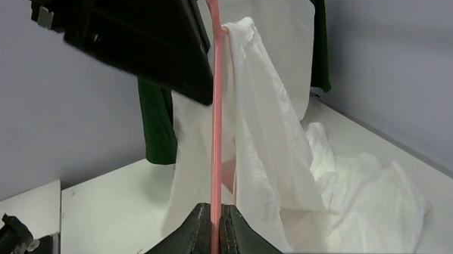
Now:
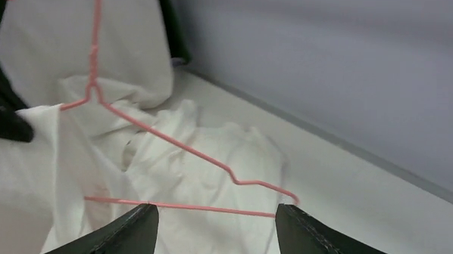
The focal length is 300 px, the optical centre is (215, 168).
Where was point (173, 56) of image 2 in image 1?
[312, 85]
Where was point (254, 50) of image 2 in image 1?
[407, 83]
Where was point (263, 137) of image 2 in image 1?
[404, 175]
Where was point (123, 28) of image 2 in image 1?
[275, 48]
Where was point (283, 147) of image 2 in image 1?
[429, 190]
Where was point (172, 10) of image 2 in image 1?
[324, 38]
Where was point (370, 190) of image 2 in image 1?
out of view
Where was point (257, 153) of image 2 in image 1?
[394, 190]
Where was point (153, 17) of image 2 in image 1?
[305, 42]
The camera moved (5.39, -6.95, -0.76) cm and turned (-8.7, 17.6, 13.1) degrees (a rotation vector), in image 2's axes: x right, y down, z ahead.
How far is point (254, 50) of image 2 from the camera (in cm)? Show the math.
Match in image 1: (407, 83)
Lens distortion: small
With the camera's turn undone = (407, 83) rotated by (8.7, -17.6, -13.1) degrees = (277, 16)
Disparity in y = 16 - 50 = -34 px
Pixels from centre = 16 - 168 = -152 px
Depth = (focal length × move down - pixels from centre × move ahead) / disparity = (300 × (-6.95) - (-152) × (-0.76)) / (-34) = (-2085 - 115.52) / (-34) = -2200.52 / (-34) = 64.7 cm
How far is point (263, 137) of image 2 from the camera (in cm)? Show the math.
Match in image 1: (404, 175)
Lens distortion: small
With the camera's turn undone = (404, 175) rotated by (8.7, -17.6, -13.1) degrees = (288, 103)
Disparity in y = 103 - 137 = -34 px
Pixels from centre = 103 - 168 = -65 px
Depth = (focal length × move down - pixels from centre × move ahead) / disparity = (300 × (-6.95) - (-65) × (-0.76)) / (-34) = (-2085 - 49.4) / (-34) = -2134.4 / (-34) = 62.8 cm
